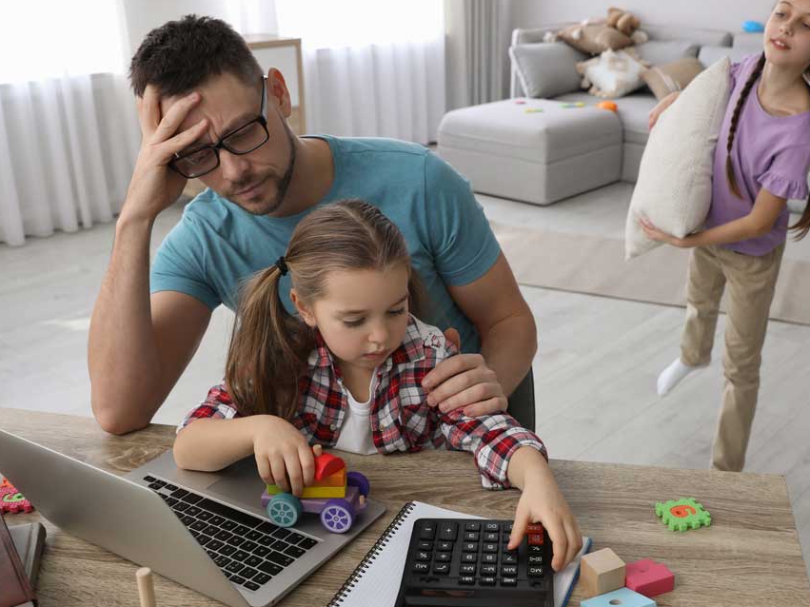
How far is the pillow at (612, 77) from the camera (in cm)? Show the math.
Edge pixels: (577, 68), (647, 68)
True size ≈ 38.3 cm
Size in the image = 647 - 577 = 70 px
Focal length ≈ 910 px
Distance = focal length * true size / size in the image = 910 * 38.3 / 70 = 497.9 cm
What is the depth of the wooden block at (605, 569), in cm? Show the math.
Edge pixels: (603, 548), (603, 594)
True size ≈ 4.2 cm
Size in the image = 594 - 548 = 46 px
Distance = focal length * true size / size in the image = 910 * 4.2 / 46 = 83.1 cm
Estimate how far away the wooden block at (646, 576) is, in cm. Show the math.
Edge pixels: (624, 578), (675, 578)
True size ≈ 4.6 cm
Size in the image = 675 - 624 = 51 px
Distance = focal length * true size / size in the image = 910 * 4.6 / 51 = 82.1 cm
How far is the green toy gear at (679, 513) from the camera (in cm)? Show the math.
Edge pixels: (658, 520), (708, 510)
True size ≈ 5.2 cm
Size in the image = sqrt((708 - 658)^2 + (520 - 510)^2) = 51 px
Distance = focal length * true size / size in the image = 910 * 5.2 / 51 = 92.8 cm
